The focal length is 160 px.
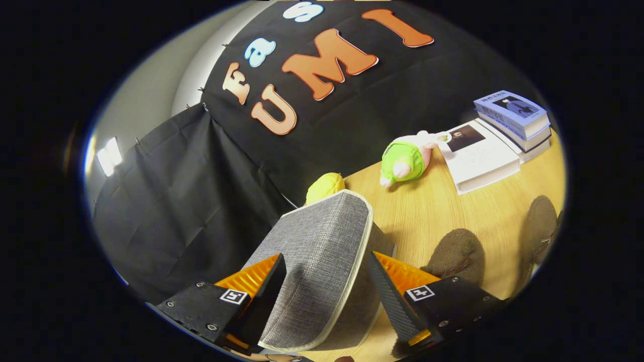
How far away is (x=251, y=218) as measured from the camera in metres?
1.000

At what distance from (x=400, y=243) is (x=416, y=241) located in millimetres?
35

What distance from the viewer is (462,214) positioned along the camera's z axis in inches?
8.67

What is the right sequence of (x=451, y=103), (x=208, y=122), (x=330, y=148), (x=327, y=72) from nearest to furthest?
(x=451, y=103) < (x=327, y=72) < (x=330, y=148) < (x=208, y=122)

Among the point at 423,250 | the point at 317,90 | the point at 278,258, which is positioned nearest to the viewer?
the point at 278,258

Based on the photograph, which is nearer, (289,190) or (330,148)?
(330,148)

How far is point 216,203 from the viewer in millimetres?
880

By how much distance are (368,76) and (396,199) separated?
21.29 inches

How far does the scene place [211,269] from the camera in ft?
2.468

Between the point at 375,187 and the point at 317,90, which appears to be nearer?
the point at 375,187

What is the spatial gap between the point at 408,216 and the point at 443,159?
0.231 meters

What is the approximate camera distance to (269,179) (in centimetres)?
114.3

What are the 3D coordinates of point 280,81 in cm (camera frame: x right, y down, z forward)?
(-22.3, -59.6, 62.1)

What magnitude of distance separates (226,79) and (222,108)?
10.59 inches

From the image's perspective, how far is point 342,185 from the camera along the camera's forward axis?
60.2 cm

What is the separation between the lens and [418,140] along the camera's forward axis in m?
0.344

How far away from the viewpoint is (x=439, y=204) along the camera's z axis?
282 mm

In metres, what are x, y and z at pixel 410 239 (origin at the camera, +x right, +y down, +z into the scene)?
(0.160, 0.114, 0.273)

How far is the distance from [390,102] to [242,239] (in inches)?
45.70

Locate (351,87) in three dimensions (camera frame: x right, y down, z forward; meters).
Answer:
(0.102, -0.466, 0.548)

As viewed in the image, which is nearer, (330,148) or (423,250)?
(423,250)

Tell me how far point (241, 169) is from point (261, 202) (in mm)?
294

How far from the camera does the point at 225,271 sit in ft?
2.591
